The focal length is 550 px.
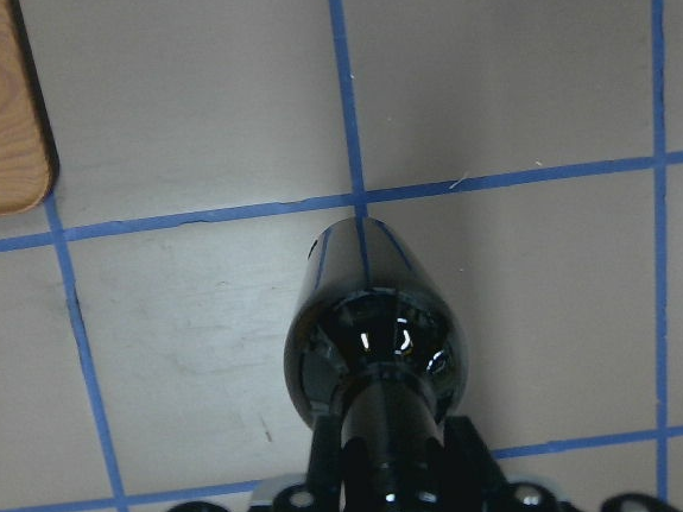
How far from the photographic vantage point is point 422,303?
0.20m

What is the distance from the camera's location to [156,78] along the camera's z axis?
415 millimetres

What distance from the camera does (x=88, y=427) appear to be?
473 mm

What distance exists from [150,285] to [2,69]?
0.633 ft

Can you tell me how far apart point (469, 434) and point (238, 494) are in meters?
0.40

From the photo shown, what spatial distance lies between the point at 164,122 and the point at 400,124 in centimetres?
18.1

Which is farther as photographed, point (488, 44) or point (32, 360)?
point (32, 360)

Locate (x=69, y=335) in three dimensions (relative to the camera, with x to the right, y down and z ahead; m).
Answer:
(-0.223, 0.065, 0.456)

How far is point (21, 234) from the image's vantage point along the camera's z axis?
17.27 inches

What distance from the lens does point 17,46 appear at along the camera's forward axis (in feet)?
1.33

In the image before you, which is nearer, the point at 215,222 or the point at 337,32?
the point at 337,32

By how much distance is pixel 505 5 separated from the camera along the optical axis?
0.41 metres

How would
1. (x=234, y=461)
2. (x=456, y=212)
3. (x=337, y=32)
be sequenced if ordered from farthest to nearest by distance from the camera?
1. (x=234, y=461)
2. (x=456, y=212)
3. (x=337, y=32)

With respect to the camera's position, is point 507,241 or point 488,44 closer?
point 488,44

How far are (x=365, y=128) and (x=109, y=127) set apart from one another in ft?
0.64

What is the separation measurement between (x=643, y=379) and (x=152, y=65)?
475mm

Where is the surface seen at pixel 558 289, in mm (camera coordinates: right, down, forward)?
(180, 27, 451)

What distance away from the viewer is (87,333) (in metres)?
0.46

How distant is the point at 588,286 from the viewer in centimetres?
45.1

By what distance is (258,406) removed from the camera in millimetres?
471

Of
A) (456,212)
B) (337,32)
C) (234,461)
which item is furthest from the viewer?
(234,461)

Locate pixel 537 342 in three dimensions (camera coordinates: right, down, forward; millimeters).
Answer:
(165, 73, 460)

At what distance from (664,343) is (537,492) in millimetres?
420
